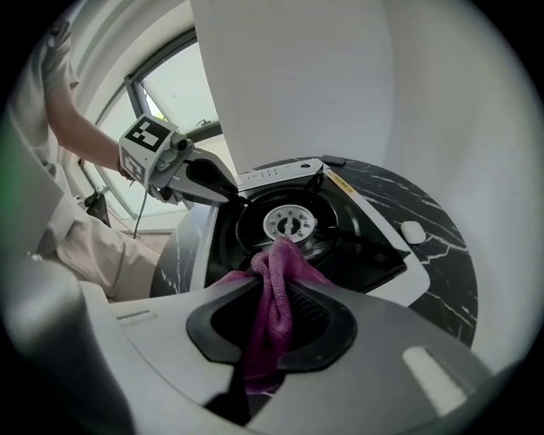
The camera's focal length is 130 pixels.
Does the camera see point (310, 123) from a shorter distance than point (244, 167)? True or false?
true
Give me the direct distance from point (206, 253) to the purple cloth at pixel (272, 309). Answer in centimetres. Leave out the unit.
11.5
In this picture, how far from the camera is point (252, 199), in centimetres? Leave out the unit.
22.1
